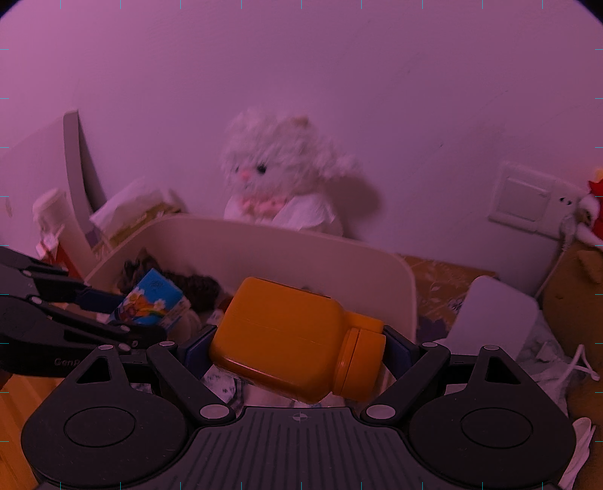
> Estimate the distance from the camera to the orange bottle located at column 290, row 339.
Around 11.2 centimetres
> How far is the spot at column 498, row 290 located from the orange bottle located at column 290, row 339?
Around 17.8 centimetres
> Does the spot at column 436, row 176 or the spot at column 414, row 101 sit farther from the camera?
The spot at column 436, row 176
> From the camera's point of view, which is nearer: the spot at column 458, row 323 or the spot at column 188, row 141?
The spot at column 458, row 323
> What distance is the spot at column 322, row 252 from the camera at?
Around 26.7 centimetres
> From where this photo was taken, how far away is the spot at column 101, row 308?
Around 18.7 centimetres
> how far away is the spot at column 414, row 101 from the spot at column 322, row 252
Around 21.5 centimetres
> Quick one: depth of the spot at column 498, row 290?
Around 18.4 centimetres
